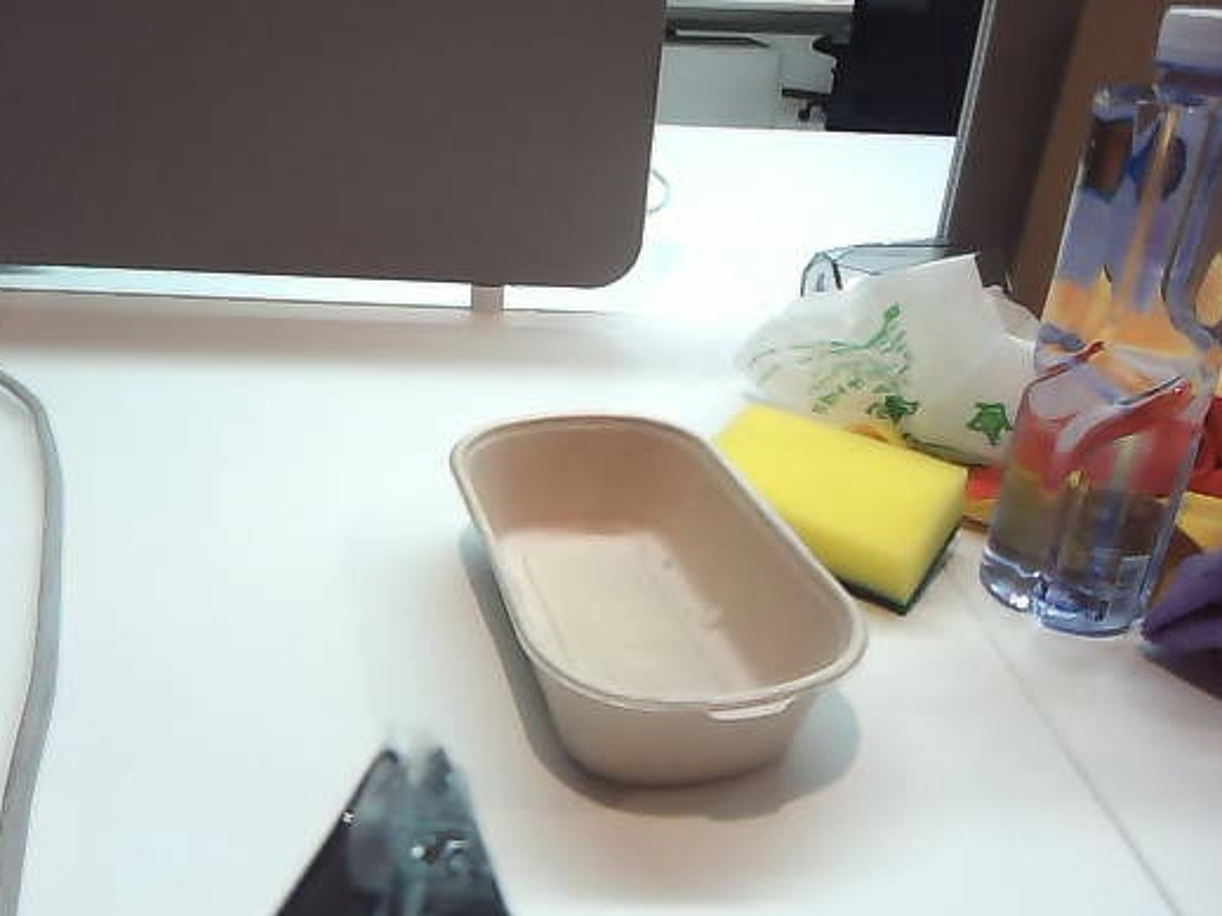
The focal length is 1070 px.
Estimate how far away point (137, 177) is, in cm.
67.2
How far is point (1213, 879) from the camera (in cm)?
30.8
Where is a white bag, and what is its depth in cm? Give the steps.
Pixel: (924, 352)
Endpoints: (868, 421), (916, 268)
Size in pixels = √((916 − 868)² + (421 − 268)²) = 160 px
Physical size ≈ 7.6 cm
Distance from the camera = focal length × physical size / size in pixels = 1070 × 7.6 / 160 = 50.8 cm
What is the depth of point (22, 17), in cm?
63.3
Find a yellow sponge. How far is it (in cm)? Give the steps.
Pixel: (877, 509)
Endpoints: (720, 434), (943, 546)
Size in pixels = √((943 − 720)² + (546 − 434)²) = 250 px
Physical size ≈ 10.1 cm
Distance from the camera = focal length × physical size / size in pixels = 1070 × 10.1 / 250 = 43.2 cm
